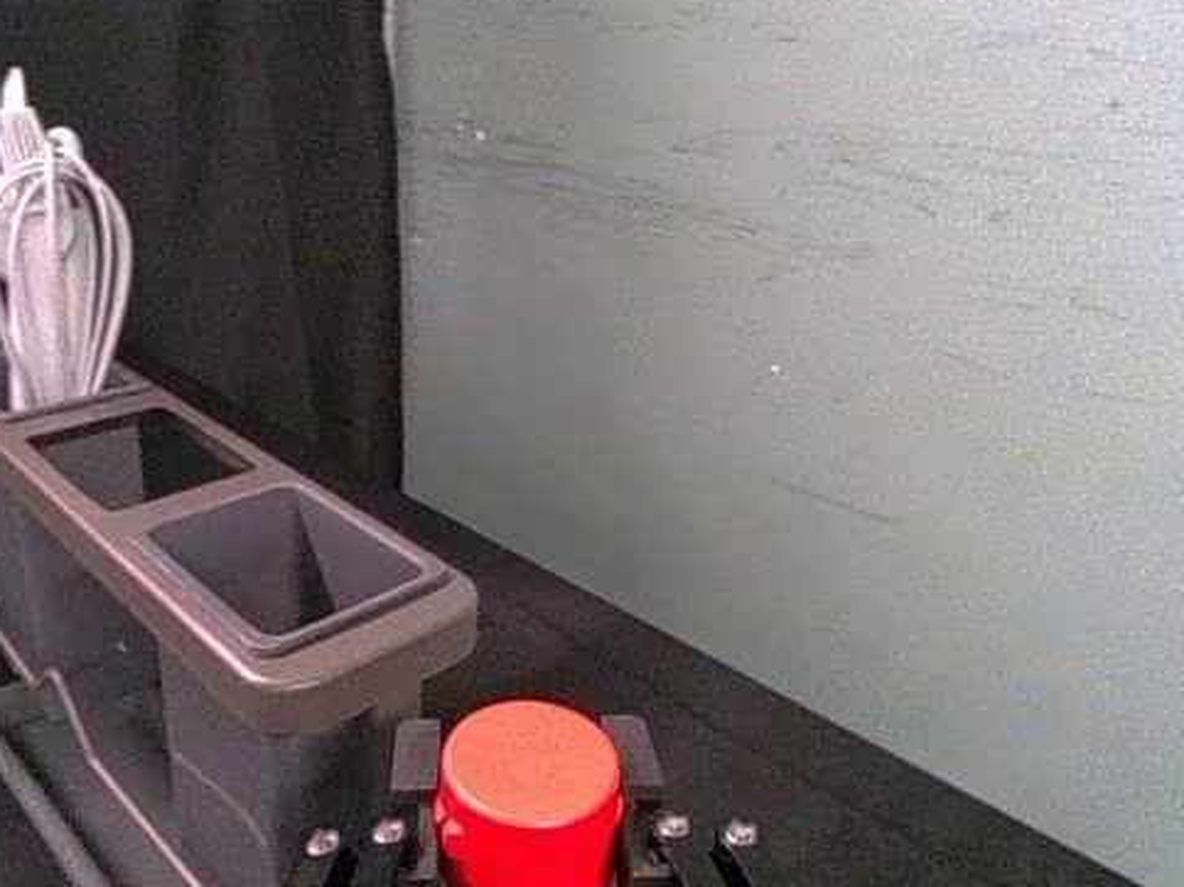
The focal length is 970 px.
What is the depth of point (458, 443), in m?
1.020
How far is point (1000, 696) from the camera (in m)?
0.666
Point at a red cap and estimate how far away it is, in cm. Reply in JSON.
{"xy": [529, 809], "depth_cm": 13.3}
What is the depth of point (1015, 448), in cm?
62.0
